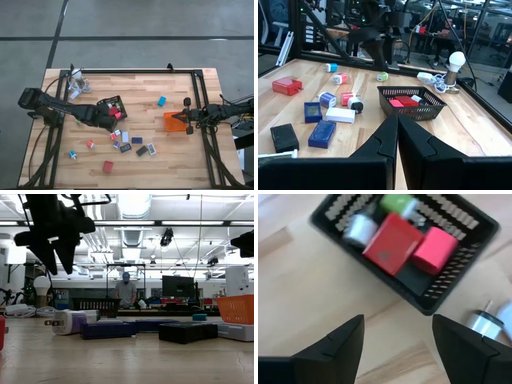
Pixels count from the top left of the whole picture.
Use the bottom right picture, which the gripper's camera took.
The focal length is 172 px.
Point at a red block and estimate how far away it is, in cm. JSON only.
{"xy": [393, 242], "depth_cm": 18.5}
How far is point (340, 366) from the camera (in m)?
0.063
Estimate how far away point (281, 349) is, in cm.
21.9
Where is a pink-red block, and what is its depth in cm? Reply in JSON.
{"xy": [435, 249], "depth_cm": 17.9}
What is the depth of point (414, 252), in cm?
18.5
